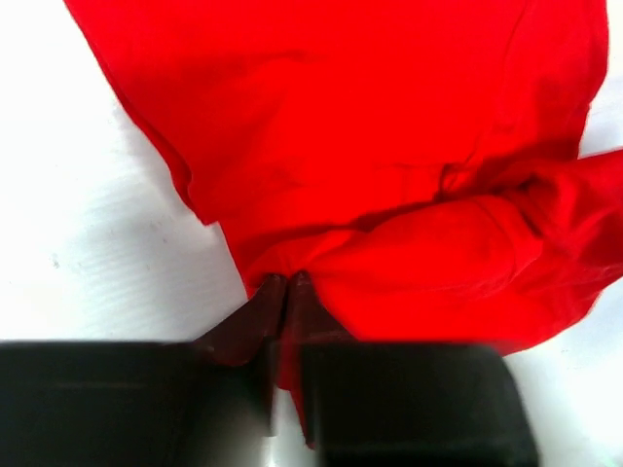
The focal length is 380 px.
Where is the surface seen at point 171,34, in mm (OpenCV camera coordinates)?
(-47, -72, 135)

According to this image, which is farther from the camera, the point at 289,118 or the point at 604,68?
the point at 604,68

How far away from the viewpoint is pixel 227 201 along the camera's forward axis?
0.16m

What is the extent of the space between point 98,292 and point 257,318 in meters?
0.10

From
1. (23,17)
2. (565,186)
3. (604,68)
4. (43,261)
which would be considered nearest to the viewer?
(23,17)

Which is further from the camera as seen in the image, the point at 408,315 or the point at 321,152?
the point at 408,315

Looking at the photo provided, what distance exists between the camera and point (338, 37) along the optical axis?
0.508 ft

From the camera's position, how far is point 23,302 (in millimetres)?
155

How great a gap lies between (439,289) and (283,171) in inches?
3.67

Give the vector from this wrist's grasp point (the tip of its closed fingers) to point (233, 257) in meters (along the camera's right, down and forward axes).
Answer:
(-0.026, -0.008, 0.020)

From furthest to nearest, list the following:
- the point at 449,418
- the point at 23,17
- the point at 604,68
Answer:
the point at 604,68 → the point at 23,17 → the point at 449,418

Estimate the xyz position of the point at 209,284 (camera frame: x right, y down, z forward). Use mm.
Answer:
(-45, 23, 182)

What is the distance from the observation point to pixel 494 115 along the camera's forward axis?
0.644 feet

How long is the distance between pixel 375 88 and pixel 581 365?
1.077 ft

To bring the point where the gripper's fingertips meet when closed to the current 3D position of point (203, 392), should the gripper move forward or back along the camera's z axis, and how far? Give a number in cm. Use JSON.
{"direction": "back", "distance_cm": 10.6}

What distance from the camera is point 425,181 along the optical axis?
7.65 inches

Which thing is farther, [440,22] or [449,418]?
[440,22]

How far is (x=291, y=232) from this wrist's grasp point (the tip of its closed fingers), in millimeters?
29

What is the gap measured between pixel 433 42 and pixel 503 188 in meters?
0.08

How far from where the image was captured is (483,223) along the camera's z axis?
179mm

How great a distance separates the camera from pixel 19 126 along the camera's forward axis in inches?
5.34

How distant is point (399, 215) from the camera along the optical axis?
0.18 metres

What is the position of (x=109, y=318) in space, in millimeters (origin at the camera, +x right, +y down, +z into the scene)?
(-87, 37, 170)

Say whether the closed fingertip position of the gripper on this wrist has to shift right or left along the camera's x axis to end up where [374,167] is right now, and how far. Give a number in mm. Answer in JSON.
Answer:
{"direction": "right", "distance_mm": 38}

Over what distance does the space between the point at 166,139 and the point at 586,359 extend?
15.29 inches

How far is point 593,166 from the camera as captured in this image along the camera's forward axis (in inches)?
6.97

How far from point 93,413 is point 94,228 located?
0.14 metres
